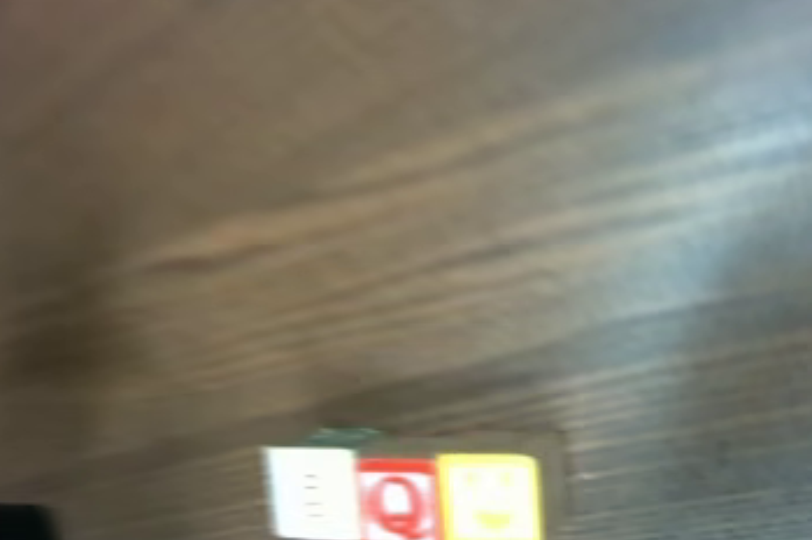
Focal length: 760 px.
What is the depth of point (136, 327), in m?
0.295
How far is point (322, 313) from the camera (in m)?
0.266
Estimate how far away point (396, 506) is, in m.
0.232
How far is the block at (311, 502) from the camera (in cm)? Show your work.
Actual size ≈ 3.0 cm
Edge pixels: (311, 448), (311, 538)
Size in the image = 538 - 448 = 90 px
Distance = focal length · actual size / size in the image = 760 · 3.0 / 90 = 25.3 cm
